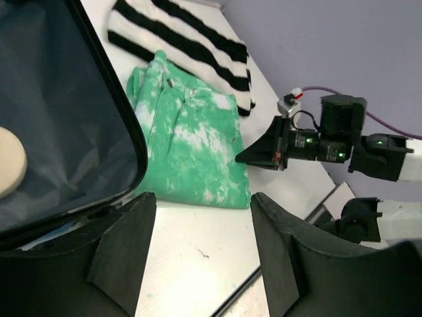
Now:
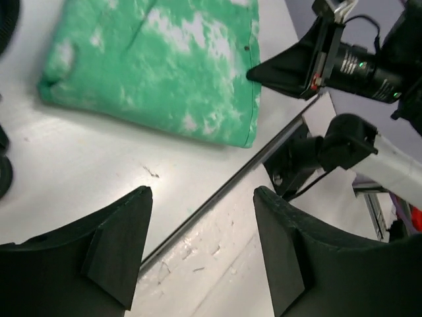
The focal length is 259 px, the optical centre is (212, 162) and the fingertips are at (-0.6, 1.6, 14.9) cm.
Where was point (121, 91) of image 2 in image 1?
[167, 181]
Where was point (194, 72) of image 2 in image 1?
[206, 161]
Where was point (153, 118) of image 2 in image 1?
[186, 195]
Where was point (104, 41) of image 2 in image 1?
[153, 153]
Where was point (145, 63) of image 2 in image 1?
[179, 160]
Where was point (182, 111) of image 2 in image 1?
[203, 188]
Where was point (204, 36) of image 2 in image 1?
[207, 138]
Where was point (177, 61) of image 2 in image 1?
[196, 156]
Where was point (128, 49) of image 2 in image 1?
[168, 154]
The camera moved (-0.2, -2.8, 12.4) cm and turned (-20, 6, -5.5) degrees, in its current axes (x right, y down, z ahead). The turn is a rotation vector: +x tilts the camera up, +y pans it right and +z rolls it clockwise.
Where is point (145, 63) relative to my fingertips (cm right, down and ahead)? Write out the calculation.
In image 1: (179, 160)
Lens distortion: small
Without the rotation = (179, 160) rotated by (20, -6, 5.5) degrees = (152, 60)
Parallax in x = 152 − 145 = 7 px, too small to triangulate
Depth ≈ 27.4 cm
Right of the camera ≈ -7.2 cm
Down from the camera ≈ -10.6 cm
From the fingertips = (right, down, depth) − fingertips = (-7.2, -10.6, 27.4) − (-0.6, 1.6, 14.9) = (-6.6, -12.2, 12.5) cm
If I closed now, would that point be between the fingertips? no
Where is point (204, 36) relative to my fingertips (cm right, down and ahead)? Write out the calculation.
In image 1: (207, 138)
Lens distortion: too large to triangulate
Depth ≈ 32.5 cm
Right of the camera = (x − centre x) × depth ÷ focal length = (204 − 212) × 32.5 ÷ 259 = -1.0 cm
Down from the camera = (y − centre y) × depth ÷ focal length = (36 − 162) × 32.5 ÷ 259 = -15.8 cm
From the fingertips = (right, down, depth) − fingertips = (-1.0, -15.8, 32.5) − (-0.6, 1.6, 14.9) = (-0.4, -17.4, 17.6) cm
If I closed now, would that point be between the fingertips? no
